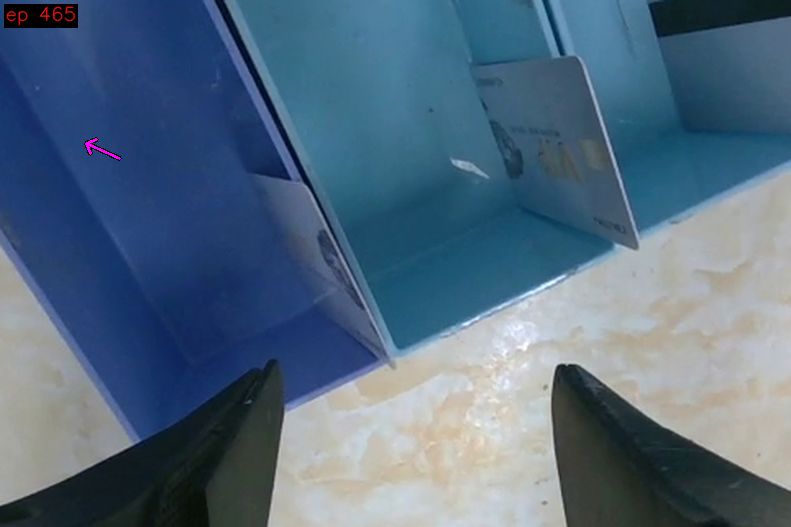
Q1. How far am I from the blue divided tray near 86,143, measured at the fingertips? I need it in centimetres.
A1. 15.1 centimeters.

